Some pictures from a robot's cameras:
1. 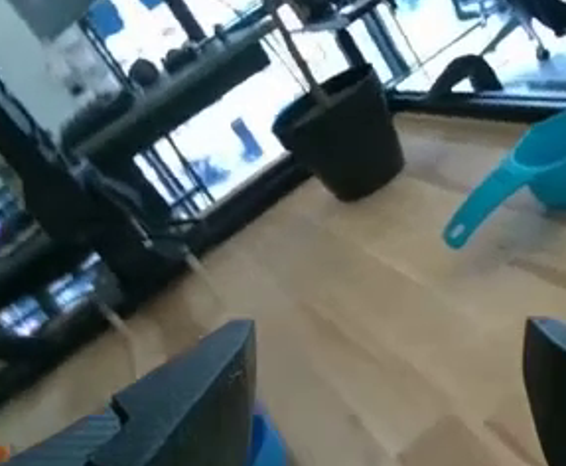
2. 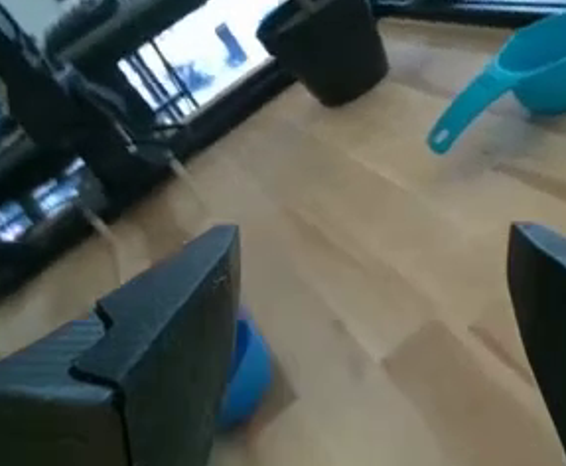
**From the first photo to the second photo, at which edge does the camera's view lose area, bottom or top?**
Top

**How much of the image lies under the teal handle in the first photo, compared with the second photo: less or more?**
Less

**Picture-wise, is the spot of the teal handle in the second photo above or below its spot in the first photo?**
Above

